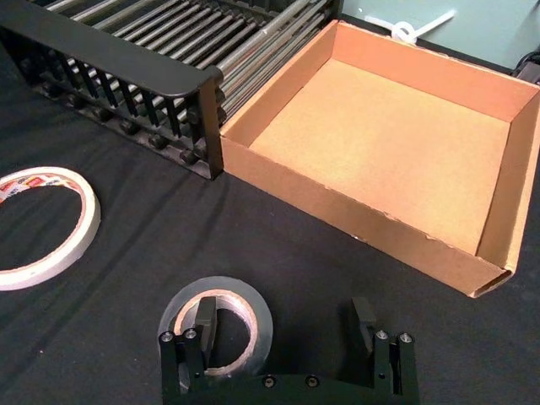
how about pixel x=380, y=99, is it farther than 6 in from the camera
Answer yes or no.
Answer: yes
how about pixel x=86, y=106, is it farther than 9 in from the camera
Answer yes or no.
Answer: yes
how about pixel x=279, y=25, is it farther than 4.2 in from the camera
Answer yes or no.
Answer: yes
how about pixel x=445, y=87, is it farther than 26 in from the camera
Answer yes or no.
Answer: no
